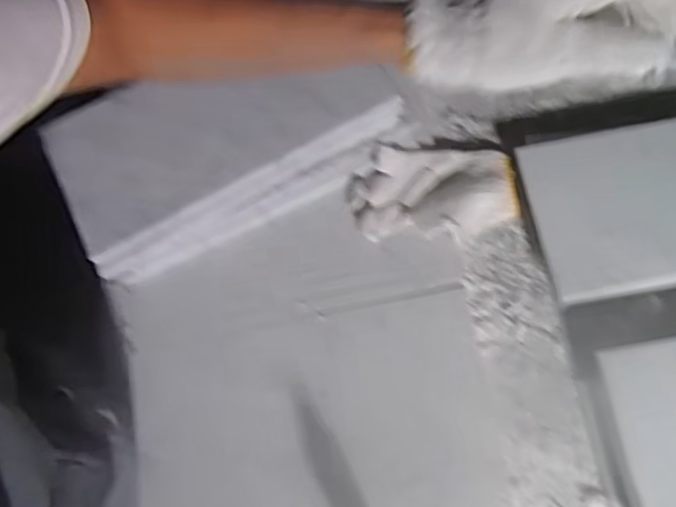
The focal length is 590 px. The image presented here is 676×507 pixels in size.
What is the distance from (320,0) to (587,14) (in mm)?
146

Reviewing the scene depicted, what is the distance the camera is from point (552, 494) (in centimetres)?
48.1

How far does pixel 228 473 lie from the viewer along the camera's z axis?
530 millimetres

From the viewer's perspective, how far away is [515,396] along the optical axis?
507 mm

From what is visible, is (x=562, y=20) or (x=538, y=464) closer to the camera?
(x=562, y=20)

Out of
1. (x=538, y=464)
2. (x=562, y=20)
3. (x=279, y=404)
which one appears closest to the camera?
(x=562, y=20)

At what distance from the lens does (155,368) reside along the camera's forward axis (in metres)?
0.568

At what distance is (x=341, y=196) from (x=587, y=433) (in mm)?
309

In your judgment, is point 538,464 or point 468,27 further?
point 538,464

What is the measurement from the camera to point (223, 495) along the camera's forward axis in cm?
52.3

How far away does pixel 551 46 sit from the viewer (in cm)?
27.3

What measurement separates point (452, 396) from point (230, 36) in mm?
348

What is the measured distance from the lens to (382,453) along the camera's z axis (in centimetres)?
51.5

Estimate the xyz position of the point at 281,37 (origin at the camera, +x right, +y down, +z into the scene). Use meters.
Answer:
(-0.032, -0.124, 0.334)

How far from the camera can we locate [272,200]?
1.879 feet

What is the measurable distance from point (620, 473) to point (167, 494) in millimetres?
370

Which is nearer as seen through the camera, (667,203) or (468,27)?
(468,27)

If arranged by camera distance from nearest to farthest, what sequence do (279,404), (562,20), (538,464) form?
(562,20)
(538,464)
(279,404)

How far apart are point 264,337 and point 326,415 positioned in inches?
3.49

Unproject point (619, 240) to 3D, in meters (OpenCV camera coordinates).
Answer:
(0.259, -0.011, 0.510)

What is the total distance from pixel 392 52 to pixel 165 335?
0.371m

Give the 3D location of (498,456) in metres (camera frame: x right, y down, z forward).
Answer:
(0.136, 0.169, 0.496)

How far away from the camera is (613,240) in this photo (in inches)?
20.12
